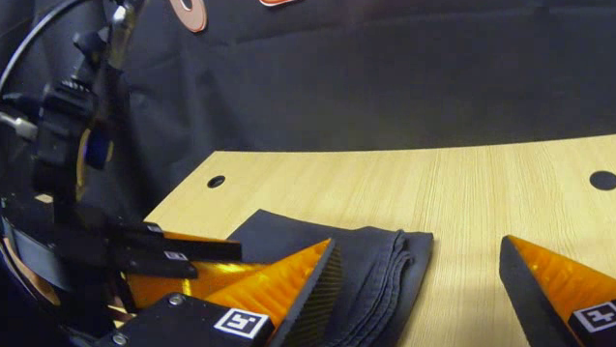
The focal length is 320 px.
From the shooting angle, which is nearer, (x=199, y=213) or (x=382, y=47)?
(x=382, y=47)

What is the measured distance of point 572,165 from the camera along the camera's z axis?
41.2 centimetres

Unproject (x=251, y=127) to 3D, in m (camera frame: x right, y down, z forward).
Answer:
(-0.156, -0.135, 0.835)

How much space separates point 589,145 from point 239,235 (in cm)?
70.6

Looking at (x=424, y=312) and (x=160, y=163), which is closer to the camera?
(x=424, y=312)

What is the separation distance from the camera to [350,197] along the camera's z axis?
0.586 meters

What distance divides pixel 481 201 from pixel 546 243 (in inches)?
5.60

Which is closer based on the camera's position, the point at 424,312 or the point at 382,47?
the point at 424,312

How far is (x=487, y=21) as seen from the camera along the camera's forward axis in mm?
362

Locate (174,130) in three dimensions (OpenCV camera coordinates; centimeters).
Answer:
(-50.2, -14.5, 106.9)

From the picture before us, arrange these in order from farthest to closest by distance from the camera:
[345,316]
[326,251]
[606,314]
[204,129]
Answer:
[204,129]
[345,316]
[326,251]
[606,314]

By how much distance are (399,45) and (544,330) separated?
51.6 centimetres

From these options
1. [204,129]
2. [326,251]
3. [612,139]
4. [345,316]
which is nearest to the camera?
[326,251]

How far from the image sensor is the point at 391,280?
1.188ft

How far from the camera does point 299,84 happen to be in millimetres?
650

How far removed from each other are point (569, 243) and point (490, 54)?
367 mm

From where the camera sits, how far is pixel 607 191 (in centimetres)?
33.2

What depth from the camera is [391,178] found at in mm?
590

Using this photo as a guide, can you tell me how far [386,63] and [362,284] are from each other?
418 mm

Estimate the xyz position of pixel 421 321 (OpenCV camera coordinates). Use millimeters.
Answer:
(120, 219, 337)

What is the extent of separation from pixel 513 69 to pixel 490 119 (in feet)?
0.424

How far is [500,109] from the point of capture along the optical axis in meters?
0.476

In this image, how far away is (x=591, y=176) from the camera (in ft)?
1.222
